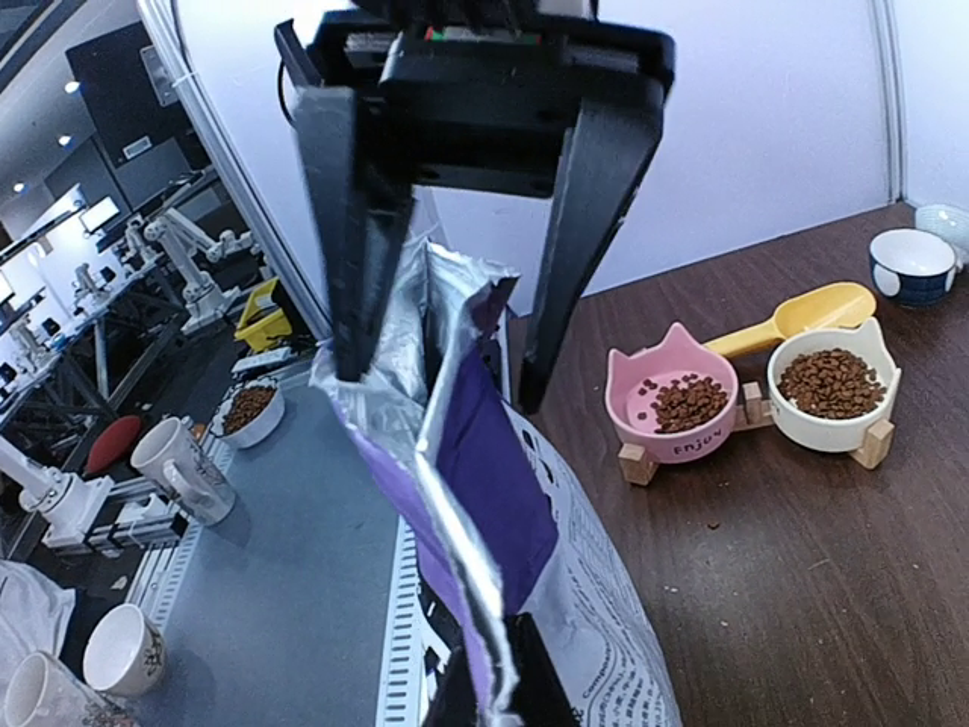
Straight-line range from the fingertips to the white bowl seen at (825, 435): 39.3 centimetres.
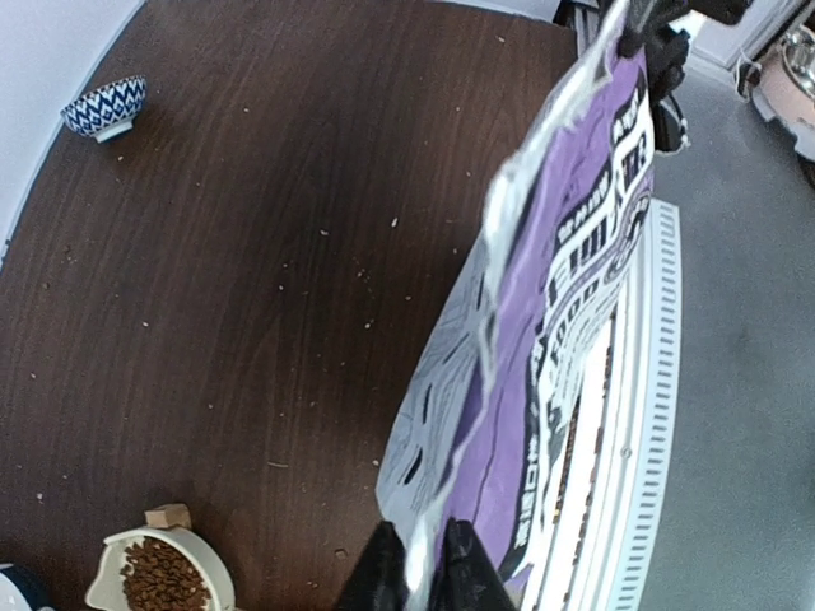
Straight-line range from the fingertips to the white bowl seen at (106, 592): 38.5 centimetres.
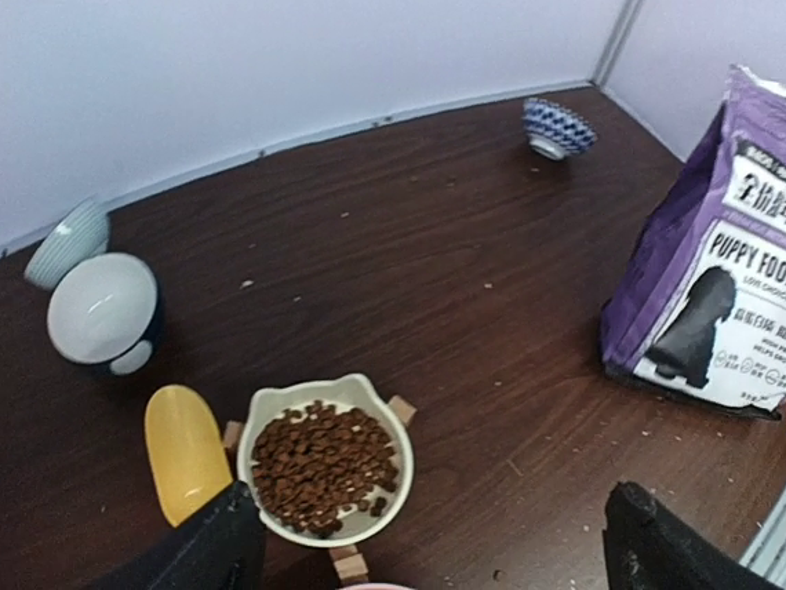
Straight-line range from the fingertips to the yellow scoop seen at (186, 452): 28.3 centimetres.
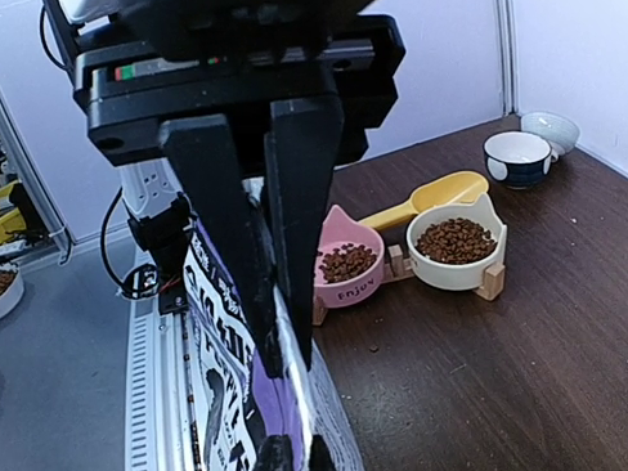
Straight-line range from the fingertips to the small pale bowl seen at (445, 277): 43.0 centimetres.
